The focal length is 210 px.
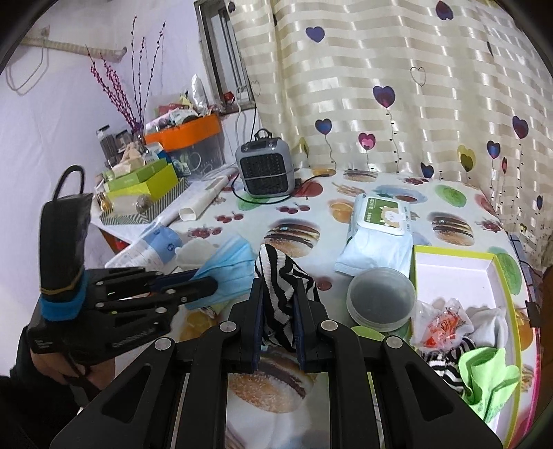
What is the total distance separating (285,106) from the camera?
52.9 centimetres

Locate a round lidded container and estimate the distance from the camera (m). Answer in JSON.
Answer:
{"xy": [380, 297], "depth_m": 0.175}

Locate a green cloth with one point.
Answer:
(487, 376)

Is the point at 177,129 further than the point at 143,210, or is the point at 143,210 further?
the point at 177,129

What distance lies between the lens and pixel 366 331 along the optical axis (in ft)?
0.483

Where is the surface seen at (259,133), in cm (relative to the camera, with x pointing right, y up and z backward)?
(-3.6, 22.2, -44.5)

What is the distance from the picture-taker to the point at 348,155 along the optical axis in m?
0.539

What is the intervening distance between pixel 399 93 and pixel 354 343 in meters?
0.590

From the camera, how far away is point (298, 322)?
0.083m

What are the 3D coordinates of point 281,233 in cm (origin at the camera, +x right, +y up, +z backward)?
(1.1, -0.3, -37.1)

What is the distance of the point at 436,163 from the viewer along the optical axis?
17.25 inches

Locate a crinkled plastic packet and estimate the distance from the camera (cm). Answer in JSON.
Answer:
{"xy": [442, 325], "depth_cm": 13.6}

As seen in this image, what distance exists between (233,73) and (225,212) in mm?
610

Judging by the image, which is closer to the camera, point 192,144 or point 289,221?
point 289,221

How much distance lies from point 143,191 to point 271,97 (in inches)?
18.04

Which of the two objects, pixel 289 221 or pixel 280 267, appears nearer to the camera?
pixel 280 267

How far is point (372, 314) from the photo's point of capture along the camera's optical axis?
0.537ft

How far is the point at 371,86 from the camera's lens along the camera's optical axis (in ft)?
1.387

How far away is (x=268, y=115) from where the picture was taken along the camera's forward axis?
1.814 feet

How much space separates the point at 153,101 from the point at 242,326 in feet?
2.739
